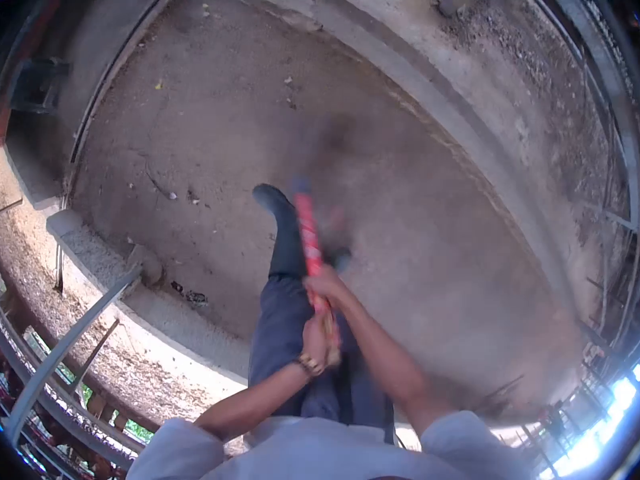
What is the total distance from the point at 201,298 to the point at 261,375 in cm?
85.8

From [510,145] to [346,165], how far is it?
0.956 metres

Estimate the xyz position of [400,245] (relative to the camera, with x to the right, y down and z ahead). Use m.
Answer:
(0.376, 0.028, 1.115)

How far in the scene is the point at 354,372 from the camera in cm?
44.9

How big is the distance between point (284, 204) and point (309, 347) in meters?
0.594

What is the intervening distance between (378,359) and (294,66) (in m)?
1.025

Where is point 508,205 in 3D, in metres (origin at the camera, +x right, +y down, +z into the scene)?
(1.020, -0.176, 1.034)

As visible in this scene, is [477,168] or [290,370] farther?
[477,168]

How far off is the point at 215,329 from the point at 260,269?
0.461m

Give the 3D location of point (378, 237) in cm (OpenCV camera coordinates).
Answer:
(26.5, -1.1, 110.4)

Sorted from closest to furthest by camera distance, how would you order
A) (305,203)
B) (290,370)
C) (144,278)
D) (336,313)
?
(290,370), (336,313), (305,203), (144,278)

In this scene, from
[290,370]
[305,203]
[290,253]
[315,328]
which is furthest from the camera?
[290,253]

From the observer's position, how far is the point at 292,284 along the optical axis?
0.693 metres

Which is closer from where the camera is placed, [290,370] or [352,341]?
[290,370]

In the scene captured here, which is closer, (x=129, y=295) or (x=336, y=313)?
(x=336, y=313)

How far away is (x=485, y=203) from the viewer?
103.5 centimetres

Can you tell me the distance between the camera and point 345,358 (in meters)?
0.469

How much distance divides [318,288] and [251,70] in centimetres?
89.4

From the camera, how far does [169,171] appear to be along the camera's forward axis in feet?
3.046

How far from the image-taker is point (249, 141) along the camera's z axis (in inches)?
36.55

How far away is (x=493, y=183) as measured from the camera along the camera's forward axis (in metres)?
1.000

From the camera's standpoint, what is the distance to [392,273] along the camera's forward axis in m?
1.153

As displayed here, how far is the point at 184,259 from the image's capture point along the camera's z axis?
42.62 inches
